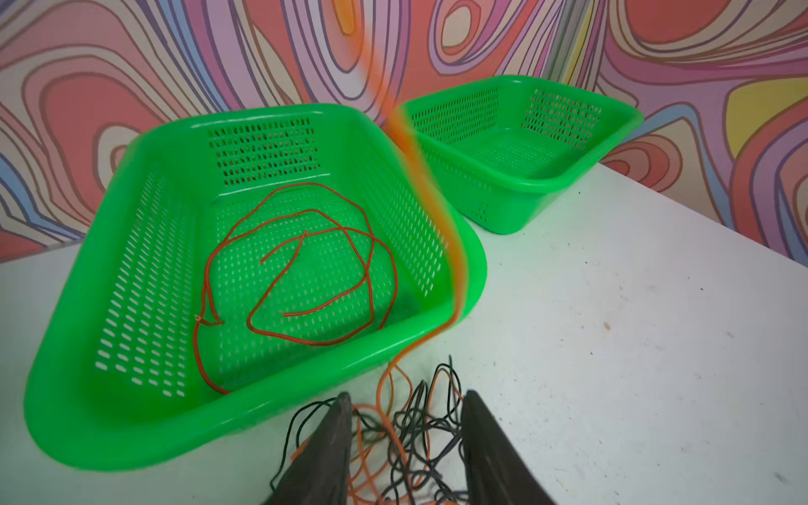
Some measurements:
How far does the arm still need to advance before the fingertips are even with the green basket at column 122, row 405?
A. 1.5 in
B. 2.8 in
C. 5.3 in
A

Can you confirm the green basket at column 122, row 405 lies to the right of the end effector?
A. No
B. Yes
A

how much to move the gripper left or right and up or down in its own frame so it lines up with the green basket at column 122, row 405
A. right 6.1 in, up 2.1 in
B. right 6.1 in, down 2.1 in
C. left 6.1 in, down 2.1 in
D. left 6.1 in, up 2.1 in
C

